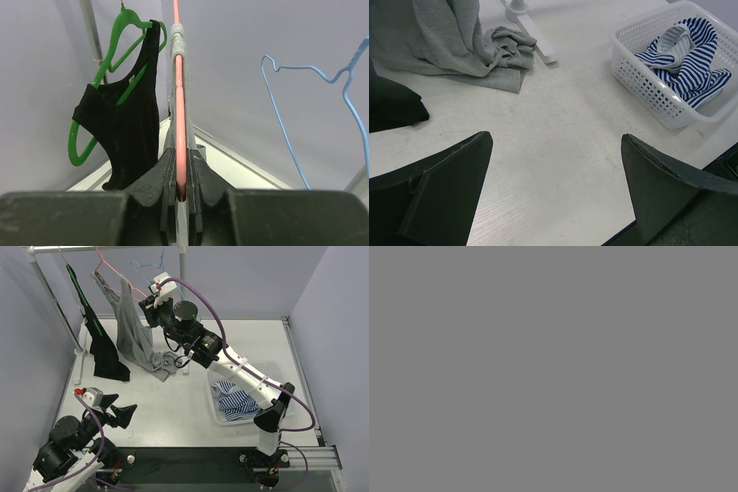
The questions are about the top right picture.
- distance from fingertips to the striped garment near <687, 59>: 42.5cm.
